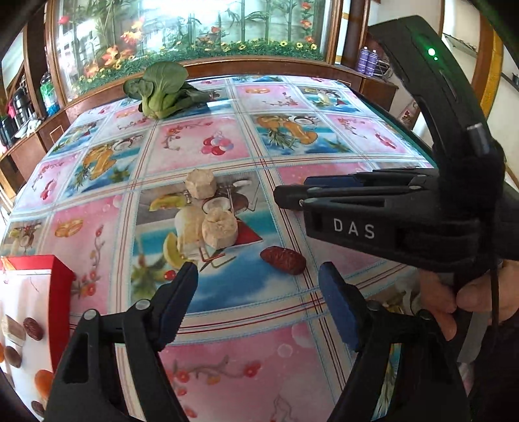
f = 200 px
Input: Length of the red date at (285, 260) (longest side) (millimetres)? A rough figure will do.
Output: 32 millimeters
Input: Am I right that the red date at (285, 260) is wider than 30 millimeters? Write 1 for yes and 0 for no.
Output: 0
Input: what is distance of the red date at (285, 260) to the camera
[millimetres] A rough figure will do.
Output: 129 millimeters
